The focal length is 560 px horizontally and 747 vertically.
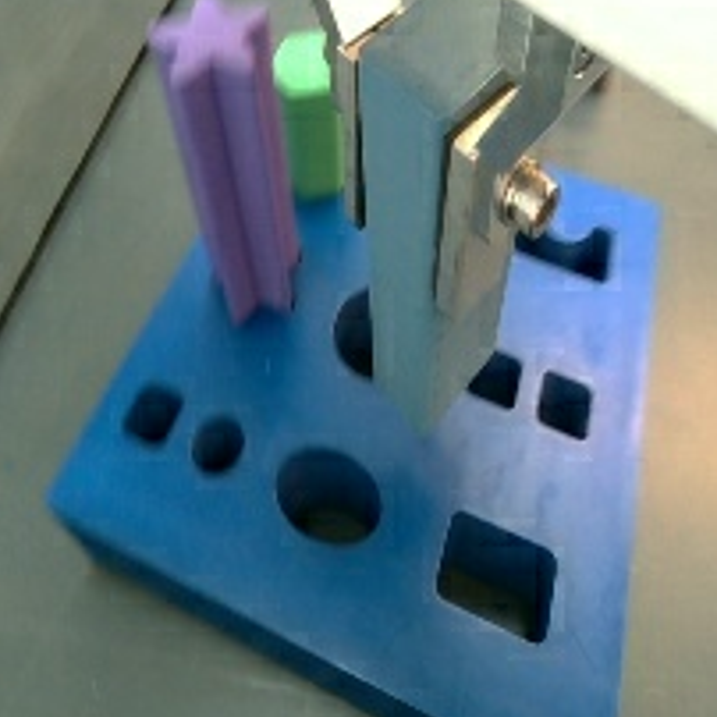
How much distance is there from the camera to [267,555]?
221mm

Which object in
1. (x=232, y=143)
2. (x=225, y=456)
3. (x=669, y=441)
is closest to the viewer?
(x=232, y=143)

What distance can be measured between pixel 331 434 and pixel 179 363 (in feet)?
0.257

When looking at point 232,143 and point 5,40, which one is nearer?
point 232,143

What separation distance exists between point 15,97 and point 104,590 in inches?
10.03

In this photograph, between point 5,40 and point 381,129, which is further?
point 5,40

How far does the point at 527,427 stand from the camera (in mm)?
241

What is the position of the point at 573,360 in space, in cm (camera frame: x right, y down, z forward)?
(10.1, 0.1, 25.5)

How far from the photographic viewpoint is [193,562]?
221 millimetres

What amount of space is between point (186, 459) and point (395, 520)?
0.301 ft

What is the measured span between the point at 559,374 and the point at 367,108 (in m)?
0.159

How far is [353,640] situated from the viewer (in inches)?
8.07

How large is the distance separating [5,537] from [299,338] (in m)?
0.165

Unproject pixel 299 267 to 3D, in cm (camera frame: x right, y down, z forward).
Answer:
(-3.0, -3.5, 28.7)

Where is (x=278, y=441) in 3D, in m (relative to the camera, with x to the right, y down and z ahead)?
(-0.034, 0.027, 0.243)

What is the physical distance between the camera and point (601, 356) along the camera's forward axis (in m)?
0.255

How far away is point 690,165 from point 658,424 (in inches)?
6.91

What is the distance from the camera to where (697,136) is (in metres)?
0.398

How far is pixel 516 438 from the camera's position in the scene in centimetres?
23.9

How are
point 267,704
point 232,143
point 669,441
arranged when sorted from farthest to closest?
point 669,441 → point 267,704 → point 232,143

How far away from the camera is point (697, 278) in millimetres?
339

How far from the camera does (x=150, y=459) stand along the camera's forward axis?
0.242m

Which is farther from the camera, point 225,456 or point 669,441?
point 669,441
